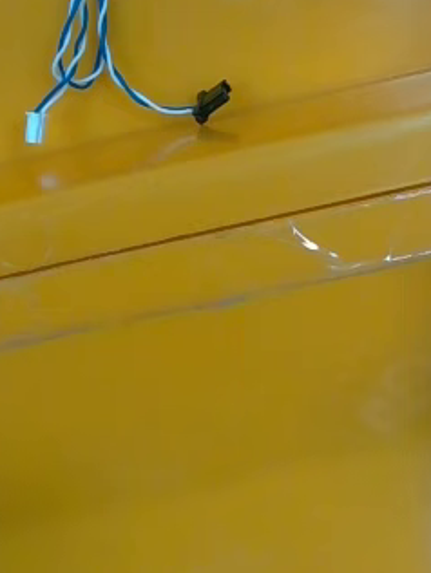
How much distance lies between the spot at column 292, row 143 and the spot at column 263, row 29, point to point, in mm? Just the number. 69
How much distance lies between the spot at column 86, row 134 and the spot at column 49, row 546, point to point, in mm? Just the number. 140
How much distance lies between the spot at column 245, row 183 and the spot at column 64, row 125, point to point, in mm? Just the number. 78
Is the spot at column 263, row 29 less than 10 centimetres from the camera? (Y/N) N
